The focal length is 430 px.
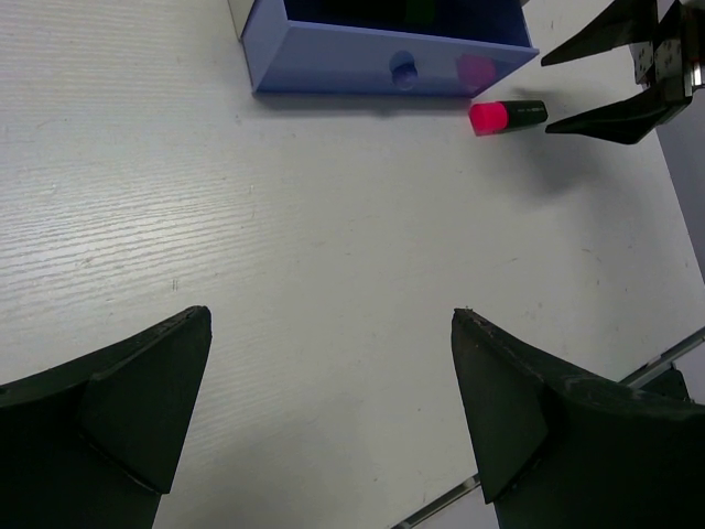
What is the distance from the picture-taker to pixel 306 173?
1.048 ft

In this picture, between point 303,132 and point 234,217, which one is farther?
point 303,132

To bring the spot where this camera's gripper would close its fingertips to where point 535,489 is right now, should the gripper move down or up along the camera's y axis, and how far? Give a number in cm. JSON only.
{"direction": "down", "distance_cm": 2.6}

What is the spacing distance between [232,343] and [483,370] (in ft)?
0.634

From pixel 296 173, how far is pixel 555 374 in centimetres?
25.8

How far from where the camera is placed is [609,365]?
0.450m

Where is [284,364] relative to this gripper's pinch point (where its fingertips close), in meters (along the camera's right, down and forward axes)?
(-0.034, 0.047, 0.139)

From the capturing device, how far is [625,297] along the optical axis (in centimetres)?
48.4

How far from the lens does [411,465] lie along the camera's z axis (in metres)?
0.320

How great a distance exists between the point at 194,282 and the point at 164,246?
0.093 feet

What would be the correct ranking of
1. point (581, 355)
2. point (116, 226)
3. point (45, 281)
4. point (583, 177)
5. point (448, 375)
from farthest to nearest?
1. point (583, 177)
2. point (581, 355)
3. point (448, 375)
4. point (116, 226)
5. point (45, 281)

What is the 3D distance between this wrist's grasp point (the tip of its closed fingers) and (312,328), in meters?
0.155

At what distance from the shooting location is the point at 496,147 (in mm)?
423

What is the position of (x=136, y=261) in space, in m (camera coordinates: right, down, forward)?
(-0.124, -0.004, 0.256)

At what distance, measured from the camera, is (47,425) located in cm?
6.9

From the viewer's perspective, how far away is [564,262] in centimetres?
44.3

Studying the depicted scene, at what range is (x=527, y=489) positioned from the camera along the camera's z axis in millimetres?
88

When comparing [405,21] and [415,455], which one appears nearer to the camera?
[415,455]

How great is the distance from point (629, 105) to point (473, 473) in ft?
1.057

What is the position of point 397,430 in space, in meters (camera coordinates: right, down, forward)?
(0.039, 0.120, 0.320)

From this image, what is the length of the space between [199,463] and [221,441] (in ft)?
0.055

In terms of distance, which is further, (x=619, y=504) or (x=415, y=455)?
(x=415, y=455)

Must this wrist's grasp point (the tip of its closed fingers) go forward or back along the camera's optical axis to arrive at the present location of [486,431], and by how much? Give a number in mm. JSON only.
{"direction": "back", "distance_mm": 37}

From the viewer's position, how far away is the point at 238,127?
0.300 meters

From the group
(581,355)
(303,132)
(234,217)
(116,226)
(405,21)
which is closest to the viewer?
(116,226)

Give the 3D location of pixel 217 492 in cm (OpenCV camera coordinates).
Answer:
(-7.6, 13.3, 25.6)
